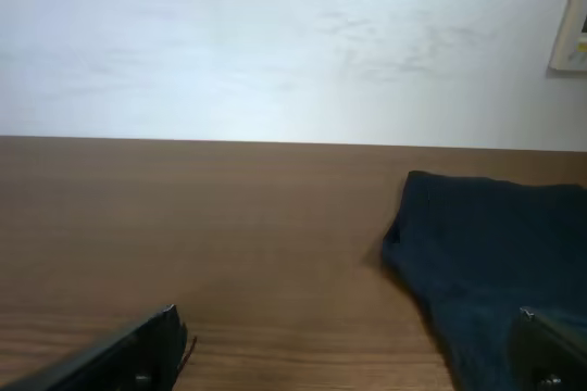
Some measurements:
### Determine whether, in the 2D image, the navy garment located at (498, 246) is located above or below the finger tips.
Above.

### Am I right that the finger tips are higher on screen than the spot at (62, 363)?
Yes.

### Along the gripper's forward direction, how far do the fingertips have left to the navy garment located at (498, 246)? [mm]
Approx. 250mm.

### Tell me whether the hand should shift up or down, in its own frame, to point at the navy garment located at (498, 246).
Down.

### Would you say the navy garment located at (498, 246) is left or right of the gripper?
Right.

